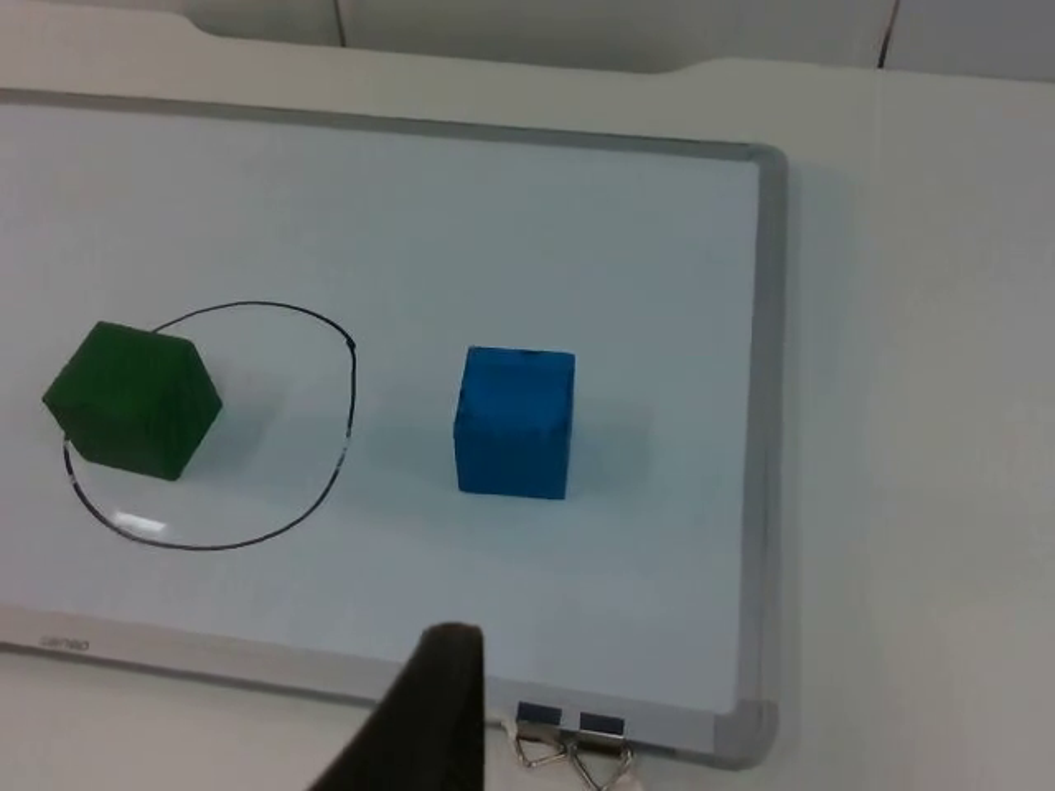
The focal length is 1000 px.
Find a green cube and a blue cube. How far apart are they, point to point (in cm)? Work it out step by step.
Green cube: pixel (134, 399), depth ≈ 45.1 cm
Blue cube: pixel (518, 391), depth ≈ 44.5 cm
Difference in the image plane ≈ 17.1 cm
Depth difference = 45.1 - 44.5 = 0.6 cm
Straight-line distance = √(difference in the image plane² + depth difference²) = √(17.1² + 0.6²) = 17.1 cm
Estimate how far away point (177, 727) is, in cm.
41.2
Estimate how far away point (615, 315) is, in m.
0.55
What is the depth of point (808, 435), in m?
0.50
